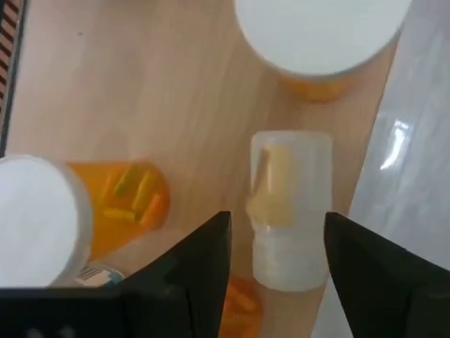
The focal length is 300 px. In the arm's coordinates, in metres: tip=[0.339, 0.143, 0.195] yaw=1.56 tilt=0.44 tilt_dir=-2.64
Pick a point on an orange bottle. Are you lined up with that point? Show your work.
Orange bottle: pixel (52, 221)
Going straight down, the gripper lands at: (285, 218)
Error right in the image ≈ -0.061 m
Error up in the image ≈ 0.004 m
Image right, in the arm's axes = (cos(yaw), sin(yaw)) = (cos(1.56), sin(1.56)) = (0.011, 1.000)
Image up, in the arm's axes = (-sin(yaw), cos(yaw)) = (-1.000, 0.011)
Move = error right * image right + error up * image up = -0.061 * (0.011, 1.000) + 0.004 * (-1.000, 0.011) = (-0.005, -0.061) m
Target = tip + move = (0.339, 0.143) + (-0.005, -0.061) = (0.334, 0.082) m
Length of the move = sqrt((-0.005)^2 + (-0.061)^2) = 0.061 m
Lined up (within 0.02 m)? 0.061 >= 0.02, so no
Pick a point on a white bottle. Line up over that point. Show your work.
White bottle: pixel (288, 221)
Going straight down, the gripper lands at: (285, 218)
Error right in the image ≈ 0.001 m
Error up in the image ≈ -0.001 m
Image right, in the arm's axes = (cos(yaw), sin(yaw)) = (cos(1.56), sin(1.56)) = (0.011, 1.000)
Image up, in the arm's axes = (-sin(yaw), cos(yaw)) = (-1.000, 0.011)
Move = error right * image right + error up * image up = 0.001 * (0.011, 1.000) + (-0.001) * (-1.000, 0.011) = (0.001, 0.001) m
Target = tip + move = (0.339, 0.143) + (0.001, 0.001) = (0.340, 0.144) m
Length of the move = sqrt(0.001^2 + 0.001^2) = 0.001 m
Already lined up (within 0.02 m)? 0.001 < 0.02, so yes
